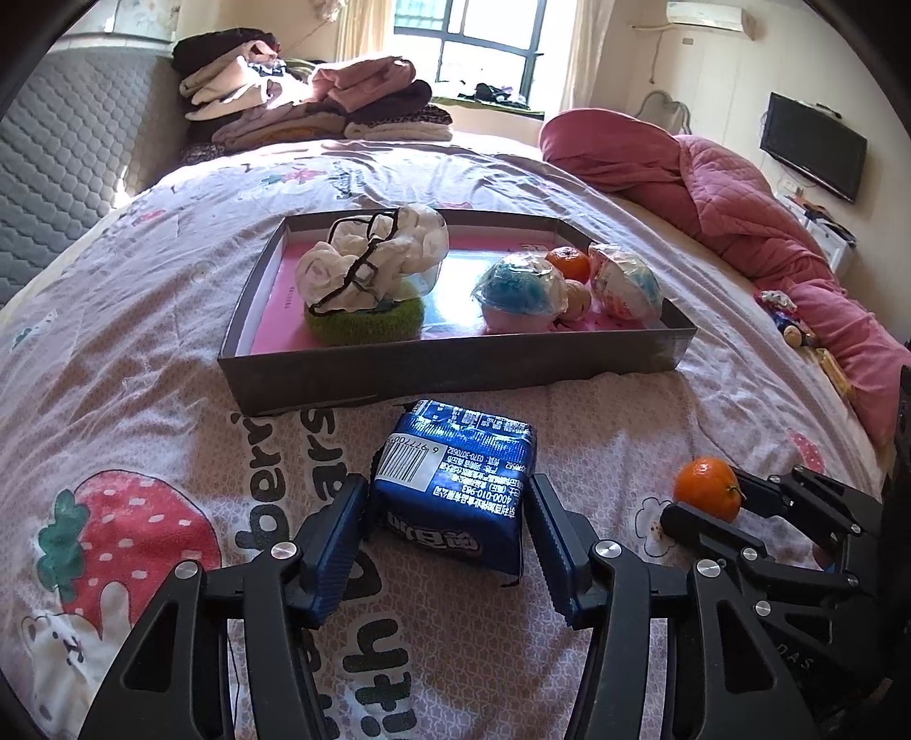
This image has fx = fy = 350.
Input: Verify: width of the blue snack packet at x=456, y=484 > 2.1 cm? (Y/N)
Output: Y
Input: how far between the blue snack packet at x=456, y=484 and the tangerine at x=570, y=263
Answer in a sentence.
Output: I'd say 22.4 cm.
Input: the depth at the grey tray at x=319, y=373? Tell me briefly.
Output: Somewhere near 15.2 cm.
Input: I'd like the distance from the camera to the tangerine at x=570, y=263. Answer in a sentence.
Output: It's 26.1 cm away.
